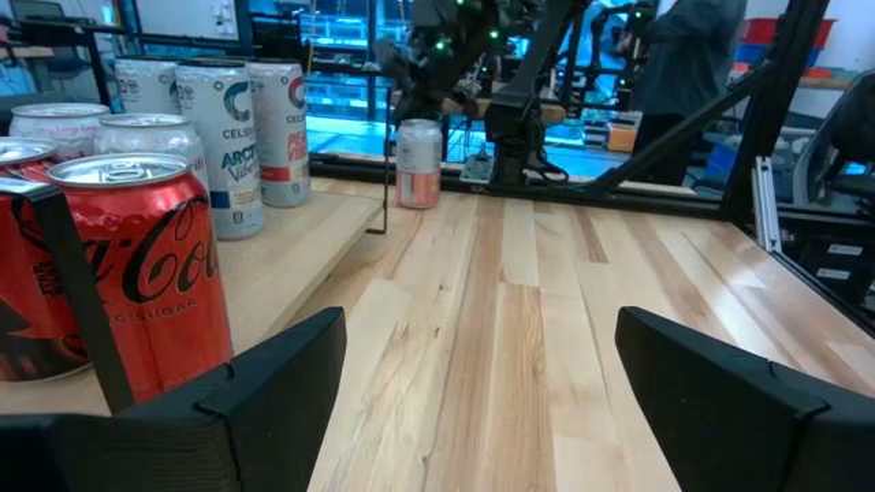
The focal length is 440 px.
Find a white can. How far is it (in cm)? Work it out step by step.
Pixel: (213, 81)
Edge pixels: (210, 61), (236, 238)
Size in pixels = sqrt((236 - 210)^2 + (238 - 61)^2) = 179 px
Physical size: about 15.7 cm
Distance = focal length * physical size / size in pixels = 440 * 15.7 / 179 = 38.6 cm
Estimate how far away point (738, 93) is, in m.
0.676
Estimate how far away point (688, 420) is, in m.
0.081
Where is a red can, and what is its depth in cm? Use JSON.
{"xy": [134, 192], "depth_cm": 19.4}
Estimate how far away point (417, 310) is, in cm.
41.8
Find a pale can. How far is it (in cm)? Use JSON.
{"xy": [275, 74], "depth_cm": 42.5}
